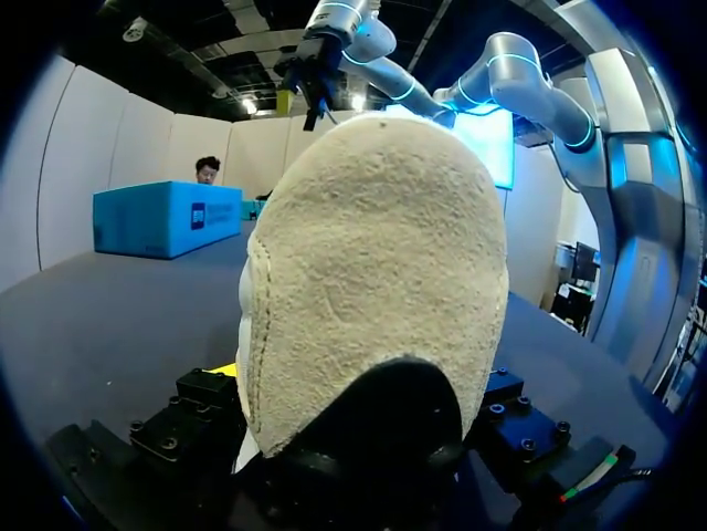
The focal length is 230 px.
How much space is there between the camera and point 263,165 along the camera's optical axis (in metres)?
2.294

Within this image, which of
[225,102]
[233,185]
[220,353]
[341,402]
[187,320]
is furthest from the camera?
[225,102]

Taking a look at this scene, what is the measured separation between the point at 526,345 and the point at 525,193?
100.67 inches

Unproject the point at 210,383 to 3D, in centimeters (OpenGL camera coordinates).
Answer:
(-4.9, -3.9, -6.3)

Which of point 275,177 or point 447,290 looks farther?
point 275,177

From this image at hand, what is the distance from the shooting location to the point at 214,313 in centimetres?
19.3

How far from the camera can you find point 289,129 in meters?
2.171

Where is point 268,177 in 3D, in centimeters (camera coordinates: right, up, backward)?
(-90.6, 102.3, -231.7)

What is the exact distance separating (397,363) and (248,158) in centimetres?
287.6

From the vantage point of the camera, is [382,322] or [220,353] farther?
[220,353]

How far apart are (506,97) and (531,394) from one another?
47.6cm

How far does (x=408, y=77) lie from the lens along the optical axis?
0.464 meters

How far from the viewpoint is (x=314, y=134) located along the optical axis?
7.031ft

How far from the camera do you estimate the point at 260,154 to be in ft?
7.448

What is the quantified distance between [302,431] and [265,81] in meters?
5.397

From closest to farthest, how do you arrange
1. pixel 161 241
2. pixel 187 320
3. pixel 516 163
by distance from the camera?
1. pixel 187 320
2. pixel 161 241
3. pixel 516 163

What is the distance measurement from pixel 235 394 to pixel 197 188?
46.9 cm

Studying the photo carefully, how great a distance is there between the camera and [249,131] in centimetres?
222.5

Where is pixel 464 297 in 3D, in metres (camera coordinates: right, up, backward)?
(0.024, -0.006, -0.046)

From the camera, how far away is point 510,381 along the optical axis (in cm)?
6.4

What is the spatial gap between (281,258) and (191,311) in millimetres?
204

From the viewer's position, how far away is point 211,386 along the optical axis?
6.1cm

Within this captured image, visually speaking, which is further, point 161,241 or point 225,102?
point 225,102
